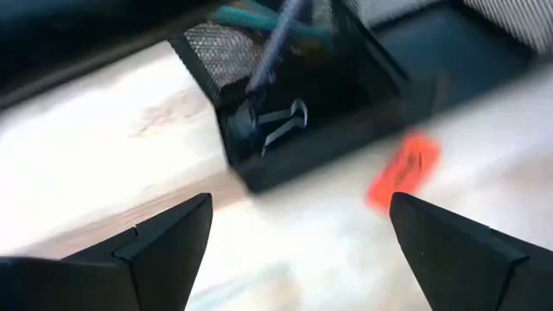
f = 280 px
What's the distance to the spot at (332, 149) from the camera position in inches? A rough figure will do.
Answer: I'd say 7 inches.
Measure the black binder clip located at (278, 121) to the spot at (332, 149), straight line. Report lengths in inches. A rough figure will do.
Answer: roughly 2 inches
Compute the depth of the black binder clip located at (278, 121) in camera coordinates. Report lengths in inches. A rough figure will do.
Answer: Approximately 8 inches.
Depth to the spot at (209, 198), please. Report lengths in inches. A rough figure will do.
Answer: 4 inches.
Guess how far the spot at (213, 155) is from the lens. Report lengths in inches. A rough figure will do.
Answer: Its depth is about 8 inches.
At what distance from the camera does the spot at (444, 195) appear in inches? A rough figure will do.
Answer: Depth: 6 inches.
